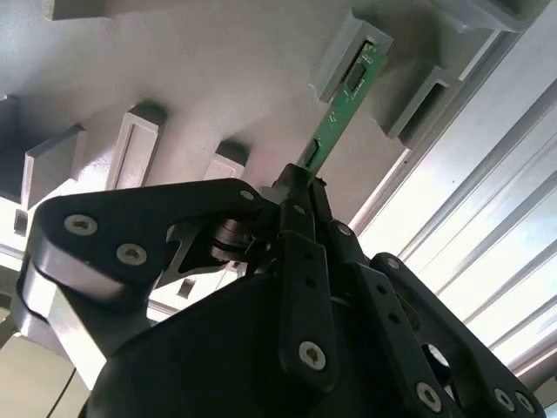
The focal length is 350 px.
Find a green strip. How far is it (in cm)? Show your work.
Position in the image: (354, 87)
Edge pixels: (306, 167), (376, 51)
Span in the image = sqrt((376 - 306)^2 + (167 - 51)^2) = 135 px
Actual span ≈ 5.8 cm
Depth = focal length * actual span / span in the image = 350 * 5.8 / 135 = 15.0 cm
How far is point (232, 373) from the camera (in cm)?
6.3
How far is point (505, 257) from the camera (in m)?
0.226
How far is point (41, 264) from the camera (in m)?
0.070
